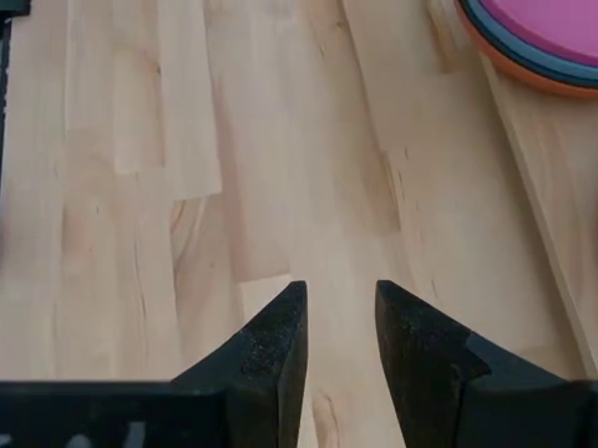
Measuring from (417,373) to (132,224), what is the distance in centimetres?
30.2

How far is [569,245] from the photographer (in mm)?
264

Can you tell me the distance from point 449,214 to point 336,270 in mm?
101

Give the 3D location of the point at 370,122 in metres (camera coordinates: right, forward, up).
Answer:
(0.062, 0.350, 0.088)

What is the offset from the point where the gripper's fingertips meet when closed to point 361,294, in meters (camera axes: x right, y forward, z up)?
(0.035, 0.197, -0.034)

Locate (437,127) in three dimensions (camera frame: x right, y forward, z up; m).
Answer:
(0.120, 0.345, 0.083)

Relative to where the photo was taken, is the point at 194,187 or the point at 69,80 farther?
the point at 69,80

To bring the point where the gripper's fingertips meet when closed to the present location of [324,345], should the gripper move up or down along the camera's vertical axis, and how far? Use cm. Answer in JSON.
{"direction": "down", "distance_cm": 7.0}

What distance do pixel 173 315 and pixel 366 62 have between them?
276mm

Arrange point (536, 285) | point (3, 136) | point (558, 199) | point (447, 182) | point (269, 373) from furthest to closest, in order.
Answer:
point (3, 136)
point (447, 182)
point (536, 285)
point (558, 199)
point (269, 373)

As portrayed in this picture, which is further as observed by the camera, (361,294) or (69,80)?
(69,80)

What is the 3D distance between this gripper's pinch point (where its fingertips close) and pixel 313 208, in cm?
22.3

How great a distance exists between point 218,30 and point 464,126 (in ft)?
0.810

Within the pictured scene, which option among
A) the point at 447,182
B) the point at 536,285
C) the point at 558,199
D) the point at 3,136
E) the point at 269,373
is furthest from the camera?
the point at 3,136

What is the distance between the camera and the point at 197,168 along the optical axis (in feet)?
1.138

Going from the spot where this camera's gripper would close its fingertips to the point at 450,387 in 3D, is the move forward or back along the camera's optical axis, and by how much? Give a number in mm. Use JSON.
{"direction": "back", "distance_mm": 42}

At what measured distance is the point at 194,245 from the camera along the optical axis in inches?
12.83

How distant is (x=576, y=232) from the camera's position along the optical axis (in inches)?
10.49

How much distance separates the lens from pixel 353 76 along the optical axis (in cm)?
36.6

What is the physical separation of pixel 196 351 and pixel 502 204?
264 millimetres

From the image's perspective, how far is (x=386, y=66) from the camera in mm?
367

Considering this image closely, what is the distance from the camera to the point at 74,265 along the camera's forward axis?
0.327 metres

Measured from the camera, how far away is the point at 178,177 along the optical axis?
345mm

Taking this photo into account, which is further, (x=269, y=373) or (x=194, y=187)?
(x=194, y=187)

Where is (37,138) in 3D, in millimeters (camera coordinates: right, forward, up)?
(-235, 367, 77)

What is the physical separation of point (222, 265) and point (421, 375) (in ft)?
0.835

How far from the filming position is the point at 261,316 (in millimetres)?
84
